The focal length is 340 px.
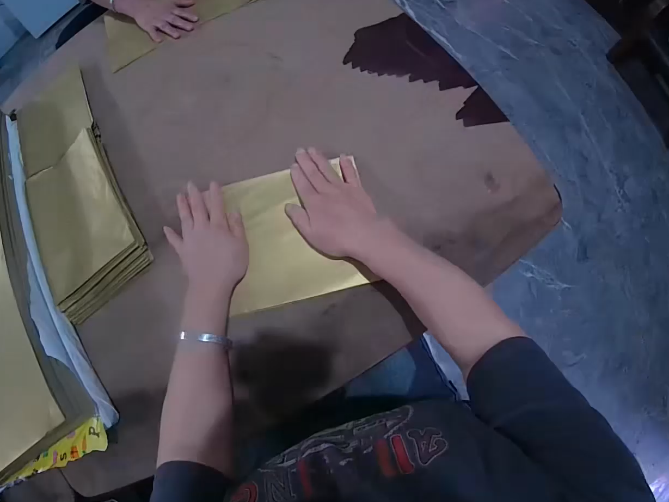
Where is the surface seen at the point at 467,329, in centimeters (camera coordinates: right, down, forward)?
(13.6, 8.0, 31.6)

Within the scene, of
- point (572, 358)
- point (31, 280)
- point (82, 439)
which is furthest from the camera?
point (572, 358)

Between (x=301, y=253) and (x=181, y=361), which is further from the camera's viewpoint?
(x=301, y=253)

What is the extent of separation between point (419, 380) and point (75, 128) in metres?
0.71

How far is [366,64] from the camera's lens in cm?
47.9

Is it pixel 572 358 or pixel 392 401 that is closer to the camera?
pixel 392 401

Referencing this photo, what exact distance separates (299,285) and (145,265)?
0.22 metres

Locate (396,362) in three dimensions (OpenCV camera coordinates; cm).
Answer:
(8.6, 15.1, 43.1)

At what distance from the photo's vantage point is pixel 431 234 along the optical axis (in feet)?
1.43

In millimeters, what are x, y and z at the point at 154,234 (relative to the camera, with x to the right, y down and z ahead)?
(-255, -22, 424)

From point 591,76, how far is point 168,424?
1933mm

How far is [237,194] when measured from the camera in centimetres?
42.8

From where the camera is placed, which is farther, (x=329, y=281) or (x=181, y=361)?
(x=329, y=281)

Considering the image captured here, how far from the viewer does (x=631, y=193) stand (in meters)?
0.97

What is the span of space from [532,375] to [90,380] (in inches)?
21.27

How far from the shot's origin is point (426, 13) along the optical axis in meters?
1.15

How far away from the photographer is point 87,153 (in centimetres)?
41.6

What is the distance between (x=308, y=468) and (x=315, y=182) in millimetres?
330

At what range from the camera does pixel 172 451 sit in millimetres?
266

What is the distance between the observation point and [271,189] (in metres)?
0.43

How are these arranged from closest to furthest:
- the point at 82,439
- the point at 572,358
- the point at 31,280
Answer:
1. the point at 82,439
2. the point at 31,280
3. the point at 572,358

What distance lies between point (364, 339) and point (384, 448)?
0.19 m

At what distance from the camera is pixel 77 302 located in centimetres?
37.4
